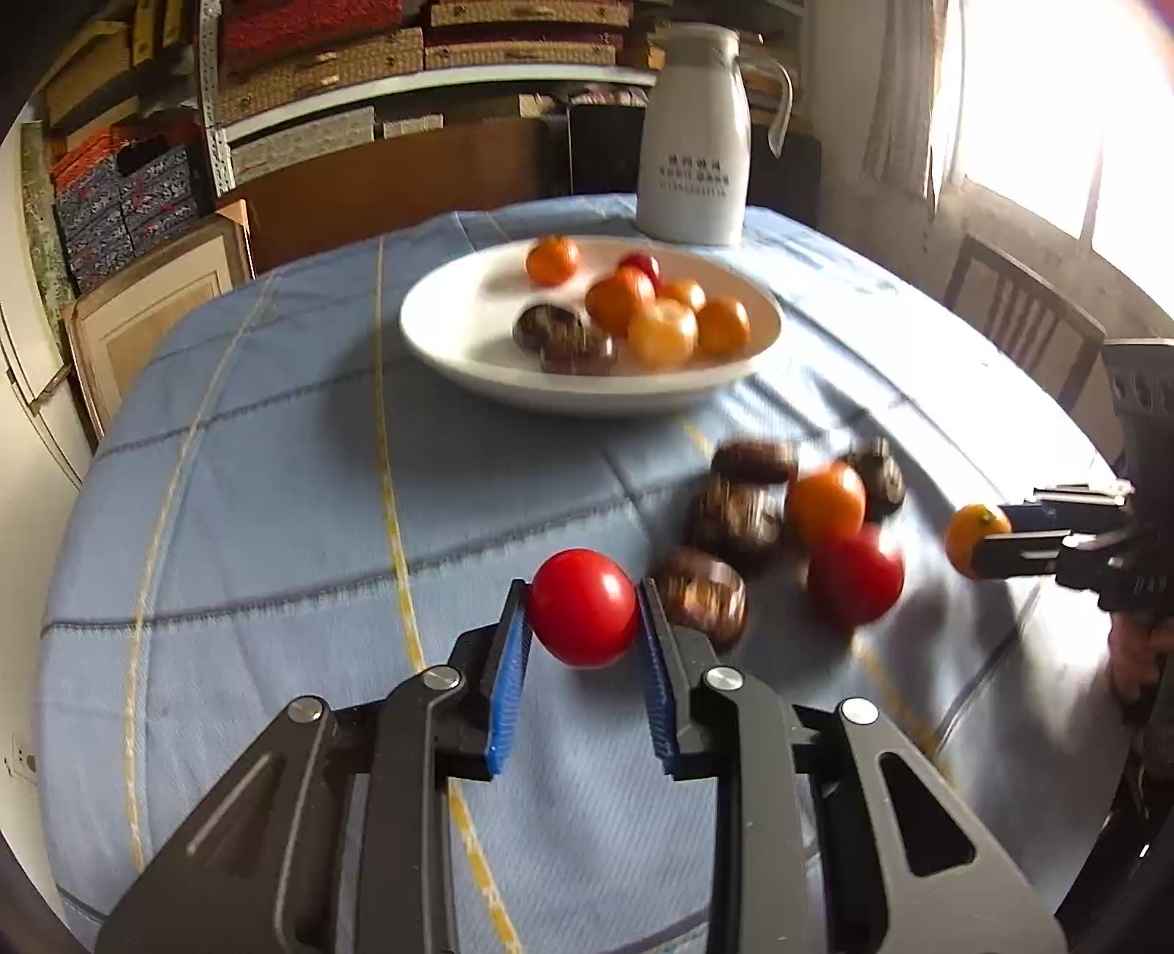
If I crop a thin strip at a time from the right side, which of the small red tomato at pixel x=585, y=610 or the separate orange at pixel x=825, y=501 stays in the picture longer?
the small red tomato
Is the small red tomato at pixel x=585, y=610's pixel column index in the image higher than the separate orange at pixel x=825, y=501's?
no
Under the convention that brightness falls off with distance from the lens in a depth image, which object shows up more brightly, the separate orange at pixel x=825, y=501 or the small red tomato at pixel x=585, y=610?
the small red tomato
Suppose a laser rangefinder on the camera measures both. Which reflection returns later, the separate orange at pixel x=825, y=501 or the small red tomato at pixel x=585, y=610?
the separate orange
